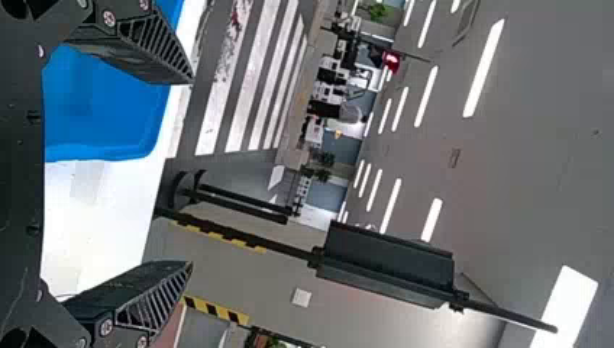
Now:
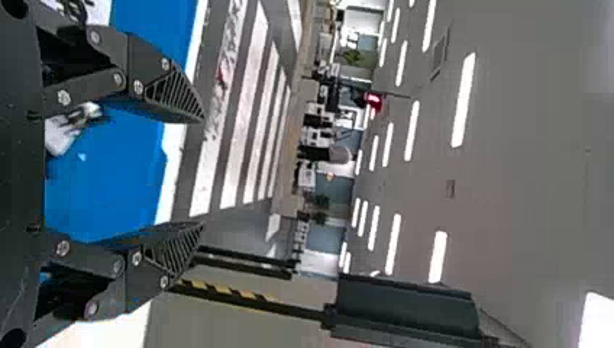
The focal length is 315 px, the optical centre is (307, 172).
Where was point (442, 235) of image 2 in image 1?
[438, 202]
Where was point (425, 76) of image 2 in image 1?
[448, 40]
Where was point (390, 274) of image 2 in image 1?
[382, 232]
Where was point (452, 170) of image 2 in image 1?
[459, 139]
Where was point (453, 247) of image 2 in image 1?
[446, 215]
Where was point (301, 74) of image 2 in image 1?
[320, 25]
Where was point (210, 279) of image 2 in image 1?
[210, 215]
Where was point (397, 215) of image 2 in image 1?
[398, 179]
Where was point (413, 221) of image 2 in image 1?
[413, 186]
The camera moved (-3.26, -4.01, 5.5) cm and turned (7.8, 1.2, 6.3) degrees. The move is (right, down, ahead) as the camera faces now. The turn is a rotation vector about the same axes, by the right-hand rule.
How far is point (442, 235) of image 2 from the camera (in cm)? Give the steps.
In image 1: (438, 202)
Lens distortion: small
Corrected for the turn = (438, 202) rotated by (-7.8, -1.2, -6.3) degrees = (438, 231)
Parallax in x = 438 - 442 = -4 px, too small to triangulate
Estimated depth ~ 396.7 cm
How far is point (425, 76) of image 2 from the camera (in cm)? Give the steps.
In image 1: (448, 40)
Lens distortion: small
Corrected for the turn = (448, 40) rotated by (-7.8, -1.2, -6.3) degrees = (421, 76)
Parallax in x = 421 - 425 = -4 px, too small to triangulate
Estimated depth ~ 592.6 cm
